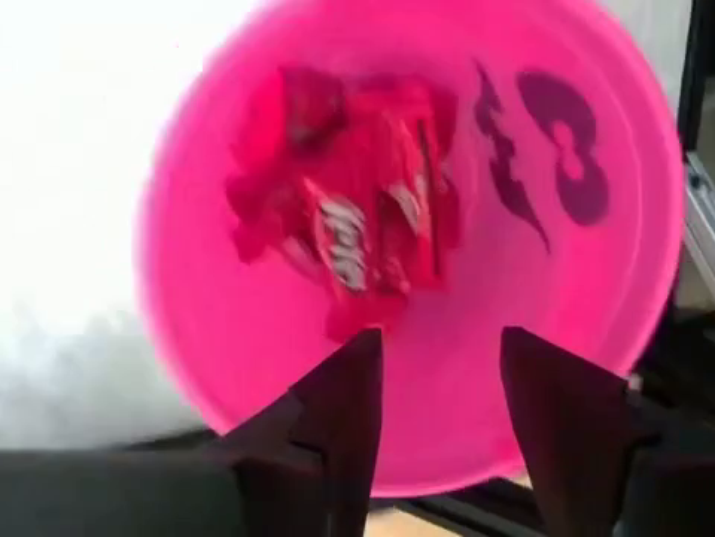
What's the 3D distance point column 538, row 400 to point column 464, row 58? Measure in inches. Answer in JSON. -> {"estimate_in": 5}
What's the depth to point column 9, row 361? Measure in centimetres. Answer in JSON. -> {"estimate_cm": 23}
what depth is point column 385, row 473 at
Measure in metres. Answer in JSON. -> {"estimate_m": 0.14}
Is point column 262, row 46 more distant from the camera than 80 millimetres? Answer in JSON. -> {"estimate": true}
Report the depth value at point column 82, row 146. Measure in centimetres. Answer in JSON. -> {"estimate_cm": 21}
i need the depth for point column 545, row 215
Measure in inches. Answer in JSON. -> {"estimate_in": 7}
